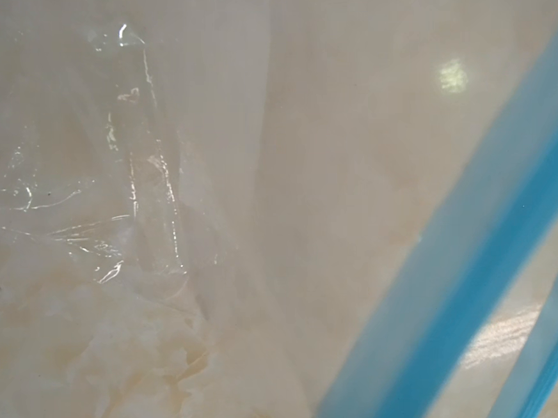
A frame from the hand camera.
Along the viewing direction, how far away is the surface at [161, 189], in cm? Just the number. 25.3
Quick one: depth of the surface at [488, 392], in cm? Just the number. 23.1
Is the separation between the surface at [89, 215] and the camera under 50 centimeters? Yes
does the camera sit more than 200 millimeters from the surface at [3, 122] Yes
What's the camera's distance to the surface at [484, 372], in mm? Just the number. 229
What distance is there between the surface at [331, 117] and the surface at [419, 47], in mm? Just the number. 57
